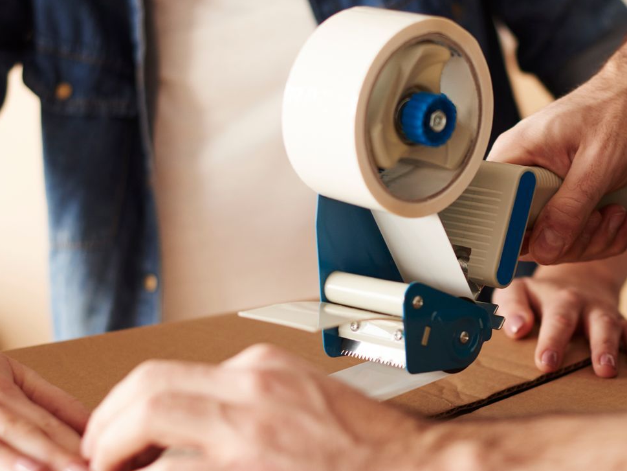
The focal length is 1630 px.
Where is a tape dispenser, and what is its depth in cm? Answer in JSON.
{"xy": [405, 190], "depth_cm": 79.6}
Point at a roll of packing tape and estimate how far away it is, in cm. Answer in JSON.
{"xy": [373, 102], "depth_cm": 76.1}
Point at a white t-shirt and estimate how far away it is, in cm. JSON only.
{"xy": [226, 126], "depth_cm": 127.4}
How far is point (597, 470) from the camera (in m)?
0.66
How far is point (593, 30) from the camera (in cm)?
127.3
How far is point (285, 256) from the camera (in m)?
1.30
